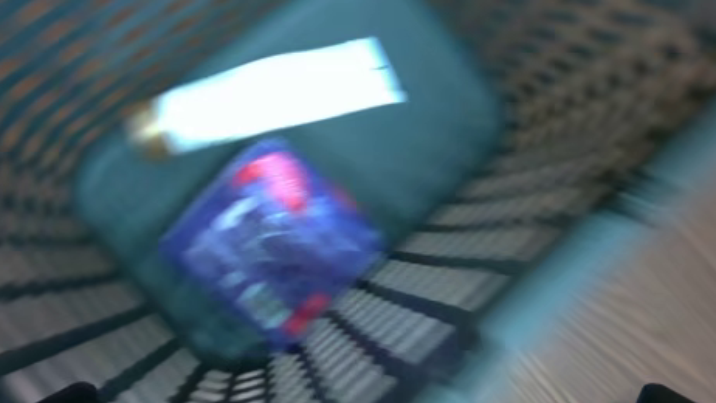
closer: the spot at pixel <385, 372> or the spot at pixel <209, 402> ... spot at pixel <385, 372>
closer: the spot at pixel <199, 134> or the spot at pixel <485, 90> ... spot at pixel <199, 134>
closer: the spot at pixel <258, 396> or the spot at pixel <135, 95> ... spot at pixel <258, 396>
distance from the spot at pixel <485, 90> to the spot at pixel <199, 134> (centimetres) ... 25.9
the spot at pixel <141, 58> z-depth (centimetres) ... 36.6
